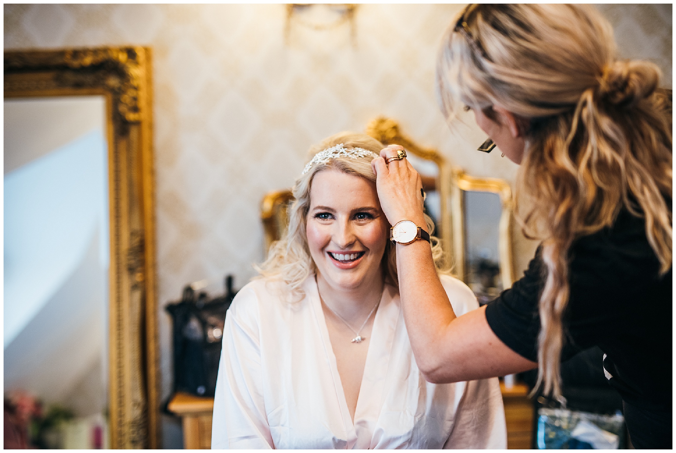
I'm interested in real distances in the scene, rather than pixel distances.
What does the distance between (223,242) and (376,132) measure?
1.00 meters

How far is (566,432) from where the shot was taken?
198cm

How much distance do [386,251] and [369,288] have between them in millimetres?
137

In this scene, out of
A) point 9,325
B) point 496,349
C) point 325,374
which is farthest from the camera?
point 9,325

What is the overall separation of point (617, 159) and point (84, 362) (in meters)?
2.51

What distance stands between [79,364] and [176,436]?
2.06 feet

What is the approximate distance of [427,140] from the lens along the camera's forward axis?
2439 millimetres

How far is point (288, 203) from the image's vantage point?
2.32 metres

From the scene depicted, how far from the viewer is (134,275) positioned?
2363 millimetres

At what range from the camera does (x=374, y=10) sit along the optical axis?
7.90 ft

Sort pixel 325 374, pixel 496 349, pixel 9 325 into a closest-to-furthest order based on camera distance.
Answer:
pixel 496 349
pixel 325 374
pixel 9 325

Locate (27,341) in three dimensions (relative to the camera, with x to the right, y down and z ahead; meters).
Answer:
(-1.58, 0.58, 2.33)

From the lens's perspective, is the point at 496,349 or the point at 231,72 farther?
the point at 231,72

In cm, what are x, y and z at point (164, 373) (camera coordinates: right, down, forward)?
(-92, 78, 243)

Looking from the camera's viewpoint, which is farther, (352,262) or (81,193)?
(81,193)

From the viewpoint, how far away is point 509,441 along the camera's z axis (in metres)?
2.10

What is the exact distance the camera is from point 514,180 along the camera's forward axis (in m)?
0.90

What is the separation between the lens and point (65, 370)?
2.34 m

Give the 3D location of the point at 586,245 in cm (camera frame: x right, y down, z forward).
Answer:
(45, 3, 82)

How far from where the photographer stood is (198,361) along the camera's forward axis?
2127 millimetres

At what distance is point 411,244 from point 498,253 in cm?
150

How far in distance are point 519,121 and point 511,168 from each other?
5.45 feet

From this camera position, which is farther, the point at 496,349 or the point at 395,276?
the point at 395,276
